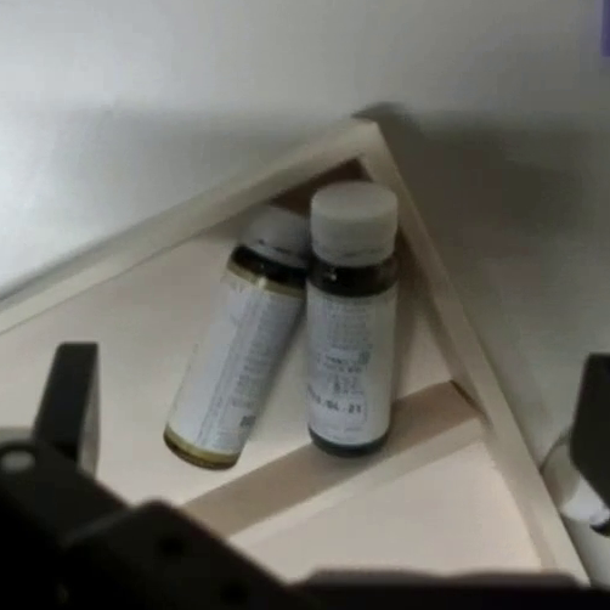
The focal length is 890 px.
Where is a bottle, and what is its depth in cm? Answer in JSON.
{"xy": [233, 368], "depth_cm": 25.0}
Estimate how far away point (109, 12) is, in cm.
24.6
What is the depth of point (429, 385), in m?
0.27
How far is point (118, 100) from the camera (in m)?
0.25
